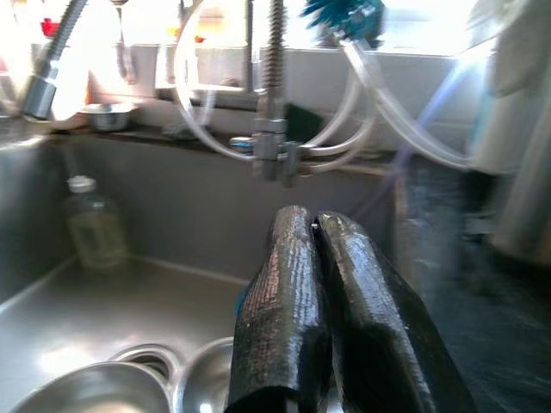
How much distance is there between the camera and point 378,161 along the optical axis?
1.388 feet

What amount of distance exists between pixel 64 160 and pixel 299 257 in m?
0.602

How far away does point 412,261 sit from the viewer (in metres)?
0.244

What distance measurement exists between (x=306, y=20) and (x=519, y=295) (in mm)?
244

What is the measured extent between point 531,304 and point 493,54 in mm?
197

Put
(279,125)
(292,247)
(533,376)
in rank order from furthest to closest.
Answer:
(279,125) → (533,376) → (292,247)

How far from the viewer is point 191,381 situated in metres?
0.387

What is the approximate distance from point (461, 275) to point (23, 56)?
2.203 ft

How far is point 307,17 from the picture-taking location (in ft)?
0.881

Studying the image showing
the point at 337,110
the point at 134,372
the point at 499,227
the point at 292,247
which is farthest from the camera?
the point at 337,110

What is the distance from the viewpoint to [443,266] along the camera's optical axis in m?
0.237

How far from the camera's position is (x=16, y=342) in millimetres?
462

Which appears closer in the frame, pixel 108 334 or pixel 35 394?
pixel 35 394

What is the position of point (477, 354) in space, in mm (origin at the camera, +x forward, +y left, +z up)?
(169, -103, -76)

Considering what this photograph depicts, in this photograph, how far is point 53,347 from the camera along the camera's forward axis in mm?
459

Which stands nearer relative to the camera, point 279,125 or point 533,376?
point 533,376

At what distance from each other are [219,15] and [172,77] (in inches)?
4.05

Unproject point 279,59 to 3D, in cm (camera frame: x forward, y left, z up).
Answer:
(27.6, -0.6, 11.5)

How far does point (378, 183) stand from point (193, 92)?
10.93 inches

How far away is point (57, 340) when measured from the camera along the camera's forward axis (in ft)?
1.538

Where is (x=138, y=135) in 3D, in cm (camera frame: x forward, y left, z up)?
(52.3, 20.3, 10.2)

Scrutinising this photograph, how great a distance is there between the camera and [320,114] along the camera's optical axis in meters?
0.458

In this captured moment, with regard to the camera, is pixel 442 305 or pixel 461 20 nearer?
pixel 442 305
